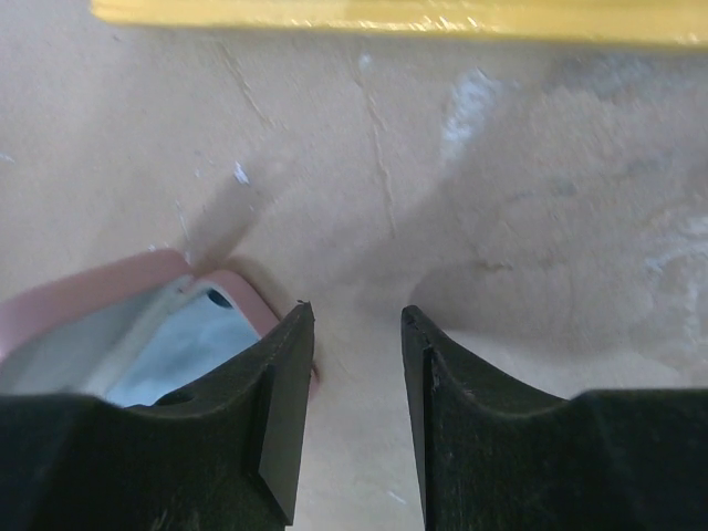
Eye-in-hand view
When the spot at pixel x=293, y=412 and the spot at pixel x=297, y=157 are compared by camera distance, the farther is the spot at pixel x=297, y=157.
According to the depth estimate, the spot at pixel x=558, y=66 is one hundred seven millimetres from the camera.
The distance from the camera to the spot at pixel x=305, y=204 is one hundred fifty-five millimetres.
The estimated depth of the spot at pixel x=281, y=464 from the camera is ninety-five millimetres.
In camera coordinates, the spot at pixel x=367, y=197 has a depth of one hundred forty-three millimetres.
